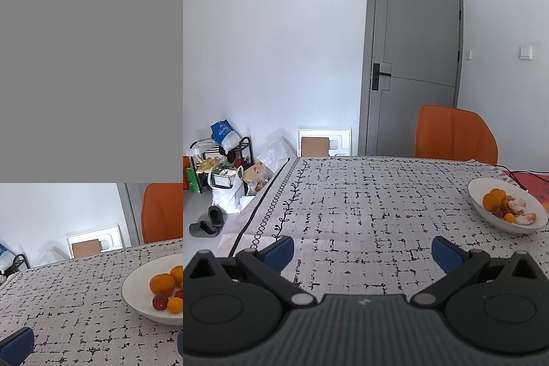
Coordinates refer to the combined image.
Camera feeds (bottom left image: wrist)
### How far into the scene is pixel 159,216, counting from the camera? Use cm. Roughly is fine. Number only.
77

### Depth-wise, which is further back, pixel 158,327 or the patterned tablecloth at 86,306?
patterned tablecloth at 86,306

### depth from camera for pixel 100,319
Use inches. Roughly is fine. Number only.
14

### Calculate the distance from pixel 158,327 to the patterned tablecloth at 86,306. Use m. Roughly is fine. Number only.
0.15

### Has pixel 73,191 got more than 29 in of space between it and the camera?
yes

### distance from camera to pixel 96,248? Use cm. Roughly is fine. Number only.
186

